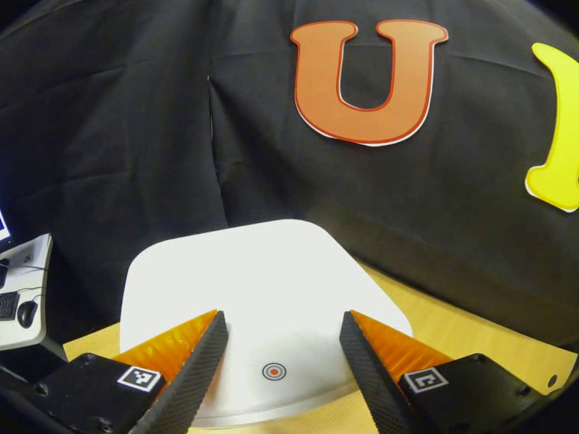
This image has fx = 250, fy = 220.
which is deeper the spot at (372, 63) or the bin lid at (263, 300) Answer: spot at (372, 63)
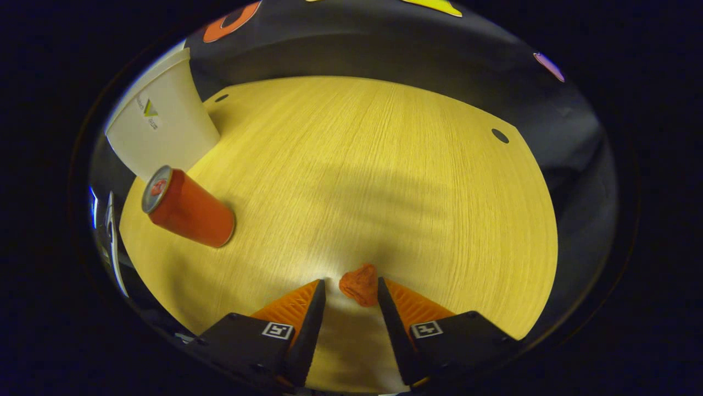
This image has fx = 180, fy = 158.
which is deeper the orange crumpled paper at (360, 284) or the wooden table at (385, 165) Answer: wooden table
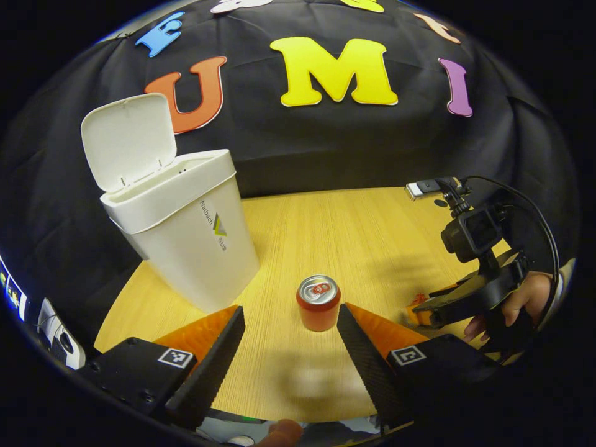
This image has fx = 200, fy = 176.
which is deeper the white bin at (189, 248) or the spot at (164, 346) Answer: white bin at (189, 248)
